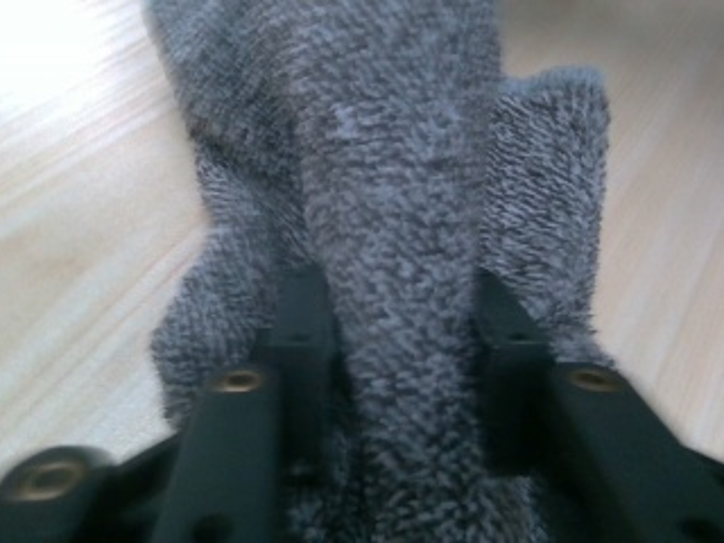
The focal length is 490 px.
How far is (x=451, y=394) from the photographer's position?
7.8 centimetres

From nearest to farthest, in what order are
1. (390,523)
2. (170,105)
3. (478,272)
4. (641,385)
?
(390,523) → (478,272) → (641,385) → (170,105)

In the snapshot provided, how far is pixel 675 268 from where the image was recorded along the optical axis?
0.153 m

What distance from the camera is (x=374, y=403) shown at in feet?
0.256

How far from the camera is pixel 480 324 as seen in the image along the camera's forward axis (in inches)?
3.11

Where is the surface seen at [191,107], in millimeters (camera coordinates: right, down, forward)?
(-44, -42, 124)

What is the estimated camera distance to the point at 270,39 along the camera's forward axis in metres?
0.100

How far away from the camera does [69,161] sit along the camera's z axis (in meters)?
0.135

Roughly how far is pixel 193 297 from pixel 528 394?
64 mm

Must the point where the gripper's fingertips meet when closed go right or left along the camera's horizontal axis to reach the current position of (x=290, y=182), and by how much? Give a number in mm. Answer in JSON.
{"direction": "left", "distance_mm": 21}

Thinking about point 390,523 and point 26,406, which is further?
point 26,406

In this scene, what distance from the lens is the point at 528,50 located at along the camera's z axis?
7.62 inches

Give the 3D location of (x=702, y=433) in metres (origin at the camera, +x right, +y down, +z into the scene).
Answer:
(0.087, 0.041, 0.128)

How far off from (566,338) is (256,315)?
6.4 cm

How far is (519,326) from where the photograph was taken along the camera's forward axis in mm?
78

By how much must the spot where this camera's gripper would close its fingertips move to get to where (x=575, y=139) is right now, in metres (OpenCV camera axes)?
(0.046, -0.039, 0.005)

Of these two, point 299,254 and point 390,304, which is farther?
point 299,254

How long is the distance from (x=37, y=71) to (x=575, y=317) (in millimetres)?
169

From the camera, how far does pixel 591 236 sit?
0.113 m

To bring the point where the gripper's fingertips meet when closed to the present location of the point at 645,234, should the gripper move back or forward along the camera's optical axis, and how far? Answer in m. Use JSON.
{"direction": "forward", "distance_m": 0.044}

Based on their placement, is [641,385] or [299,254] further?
[641,385]

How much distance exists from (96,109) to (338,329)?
11.5 cm

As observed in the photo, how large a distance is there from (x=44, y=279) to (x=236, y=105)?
0.064 metres

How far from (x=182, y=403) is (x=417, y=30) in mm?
82

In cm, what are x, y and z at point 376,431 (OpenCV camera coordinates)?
(0.2, 2.5, 7.7)

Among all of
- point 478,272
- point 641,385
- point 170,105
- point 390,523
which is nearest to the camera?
point 390,523

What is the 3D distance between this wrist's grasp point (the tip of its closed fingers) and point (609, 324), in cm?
6.9
